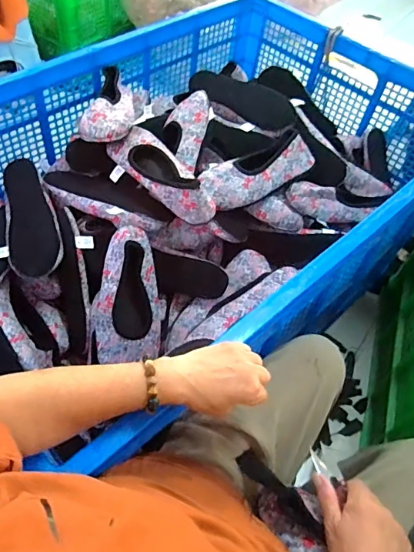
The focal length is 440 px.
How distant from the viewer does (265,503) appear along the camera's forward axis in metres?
0.519

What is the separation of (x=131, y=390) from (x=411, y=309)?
2.566 feet

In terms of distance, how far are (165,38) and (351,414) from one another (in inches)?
38.07

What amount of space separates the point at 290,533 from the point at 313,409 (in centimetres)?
15.0

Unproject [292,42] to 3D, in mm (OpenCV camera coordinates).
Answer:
(224, -616, 1165)

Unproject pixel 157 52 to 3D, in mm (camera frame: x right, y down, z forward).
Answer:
(-116, -517, 1002)

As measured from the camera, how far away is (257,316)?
54.6 centimetres

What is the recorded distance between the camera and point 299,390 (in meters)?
0.576

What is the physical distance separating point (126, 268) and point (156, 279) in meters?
0.077

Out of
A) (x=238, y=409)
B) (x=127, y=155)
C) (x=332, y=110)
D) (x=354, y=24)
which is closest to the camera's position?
(x=238, y=409)

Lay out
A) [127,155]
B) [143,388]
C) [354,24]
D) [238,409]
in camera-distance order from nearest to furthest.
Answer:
[143,388], [238,409], [127,155], [354,24]

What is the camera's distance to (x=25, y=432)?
38.8 cm

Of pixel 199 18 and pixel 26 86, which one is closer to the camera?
pixel 26 86

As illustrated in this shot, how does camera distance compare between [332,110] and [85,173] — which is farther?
[332,110]

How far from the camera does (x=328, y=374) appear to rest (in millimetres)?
600

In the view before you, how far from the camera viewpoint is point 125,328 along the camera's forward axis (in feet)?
2.379

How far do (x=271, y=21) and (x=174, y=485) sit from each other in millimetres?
1135

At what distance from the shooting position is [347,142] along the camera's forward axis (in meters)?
1.099

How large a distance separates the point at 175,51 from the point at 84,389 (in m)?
0.907

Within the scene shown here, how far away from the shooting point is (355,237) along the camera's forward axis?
648 millimetres

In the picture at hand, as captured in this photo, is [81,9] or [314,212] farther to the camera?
[81,9]

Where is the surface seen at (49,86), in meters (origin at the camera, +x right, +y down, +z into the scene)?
(-0.318, -0.382, 0.858)

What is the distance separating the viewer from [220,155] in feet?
2.992
